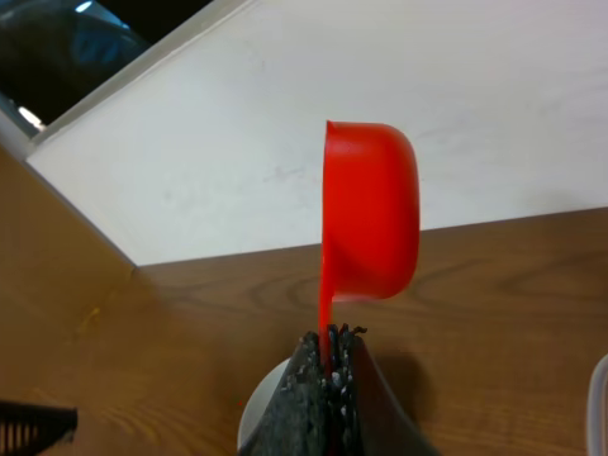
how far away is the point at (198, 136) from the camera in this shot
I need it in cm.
Approximately 64.2 cm
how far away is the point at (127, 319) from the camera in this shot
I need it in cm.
Approximately 87.1 cm
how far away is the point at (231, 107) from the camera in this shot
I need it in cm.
Approximately 57.4 cm
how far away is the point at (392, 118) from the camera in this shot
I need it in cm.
Approximately 48.0 cm
